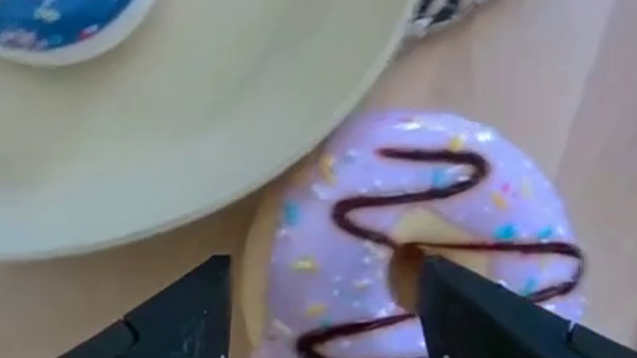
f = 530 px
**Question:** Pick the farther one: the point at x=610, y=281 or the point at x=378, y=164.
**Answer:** The point at x=610, y=281

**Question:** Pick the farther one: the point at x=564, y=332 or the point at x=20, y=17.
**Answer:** The point at x=20, y=17

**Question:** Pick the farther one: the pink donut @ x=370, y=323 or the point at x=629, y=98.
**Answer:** The point at x=629, y=98

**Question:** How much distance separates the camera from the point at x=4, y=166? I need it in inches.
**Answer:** 4.4 inches

